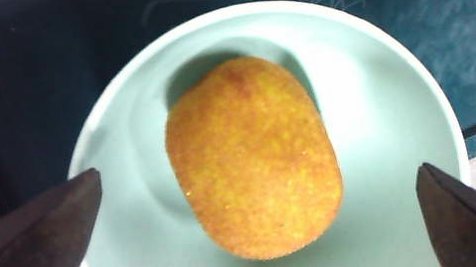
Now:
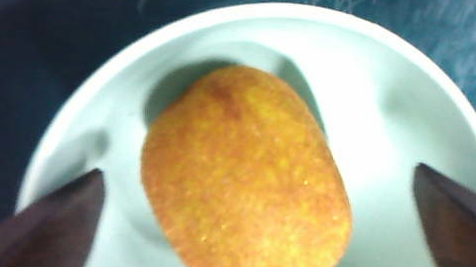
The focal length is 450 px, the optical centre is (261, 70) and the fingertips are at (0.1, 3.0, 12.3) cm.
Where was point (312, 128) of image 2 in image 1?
[310, 108]
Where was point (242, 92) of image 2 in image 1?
[253, 76]
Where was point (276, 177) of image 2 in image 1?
[280, 146]
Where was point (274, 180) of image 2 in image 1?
[278, 149]
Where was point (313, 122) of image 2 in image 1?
[311, 103]
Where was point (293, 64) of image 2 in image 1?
[294, 57]
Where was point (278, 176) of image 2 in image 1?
[281, 146]
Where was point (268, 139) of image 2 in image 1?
[274, 115]
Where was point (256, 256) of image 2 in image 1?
[263, 213]
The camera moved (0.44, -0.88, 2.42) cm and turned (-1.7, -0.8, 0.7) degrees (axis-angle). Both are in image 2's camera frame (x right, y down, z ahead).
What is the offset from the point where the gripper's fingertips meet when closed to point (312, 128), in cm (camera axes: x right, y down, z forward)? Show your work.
In image 1: (310, 108)
Lens distortion: small
Corrected for the turn = (310, 108) rotated by (1.7, 0.8, -0.7) degrees = (317, 94)
Disparity in y = 94 − 128 = -34 px
Pixels from centre = 94 − 70 = 24 px
Depth = (focal length × move down − pixels from centre × move ahead) ÷ disparity = (450 × (-0.88) − 24 × 2.42) ÷ (-34) = (-396 − 58.08) ÷ (-34) = -454.08 ÷ (-34) = 13.4 cm
Right of the camera = (x − centre x) × depth ÷ focal length = (312 − 261) × 13.4 ÷ 450 = 1.5 cm
Down from the camera = (y − centre y) × depth ÷ focal length = (128 − 70) × 13.4 ÷ 450 = 1.7 cm
Offset = (right, down, depth) − fingertips = (1.5, 1.7, 13.4) − (0.1, 3.0, 12.3) = (1.4, -1.3, 1.1) cm
If I closed now, would that point be between the fingertips? maybe
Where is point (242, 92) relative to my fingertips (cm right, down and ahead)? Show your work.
In image 1: (253, 76)
Lens distortion: small
Corrected for the turn = (253, 76) rotated by (1.7, 0.8, -0.7) degrees = (259, 63)
Disparity in y = 63 − 92 = -29 px
Pixels from centre = 63 − 70 = -7 px
Depth = (focal length × move down − pixels from centre × move ahead) ÷ disparity = (450 × (-0.88) − (-7) × 2.42) ÷ (-29) = (-396 − (-16.94)) ÷ (-29) = -379.06 ÷ (-29) = 13.1 cm
Right of the camera = (x − centre x) × depth ÷ focal length = (242 − 261) × 13.1 ÷ 450 = -0.6 cm
Down from the camera = (y − centre y) × depth ÷ focal length = (92 − 70) × 13.1 ÷ 450 = 0.6 cm
Offset = (right, down, depth) − fingertips = (-0.6, 0.6, 13.1) − (0.1, 3.0, 12.3) = (-0.7, -2.4, 0.8) cm
If I closed now, would that point be between the fingertips? no
